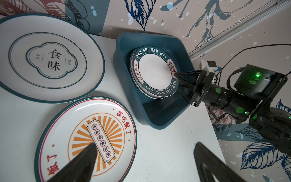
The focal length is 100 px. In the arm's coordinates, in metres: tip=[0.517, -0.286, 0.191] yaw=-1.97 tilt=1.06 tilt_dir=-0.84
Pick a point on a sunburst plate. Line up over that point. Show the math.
Sunburst plate: at (88, 138)
Where the gripper would land: (95, 144)
Gap right in the picture ≈ -0.018 m
Gap up in the picture ≈ 0.011 m
Picture right, in the arm's axes = (cos(yaw), sin(yaw)) = (cos(-1.97), sin(-1.97)) = (-0.389, -0.921)
Picture up, in the arm's axes = (-sin(yaw), cos(yaw)) = (0.921, -0.389)
Move = gap right · picture right + gap up · picture up = -0.018 · (-0.389, -0.921) + 0.011 · (0.921, -0.389) = (0.017, 0.012) m
Target = tip + move = (0.517, -0.286) + (0.017, 0.012) = (0.534, -0.274) m
Length of the move = √(0.017² + 0.012²) = 0.021 m
Already lined up (within 0.02 m)? 0.021 ≥ 0.02, so no
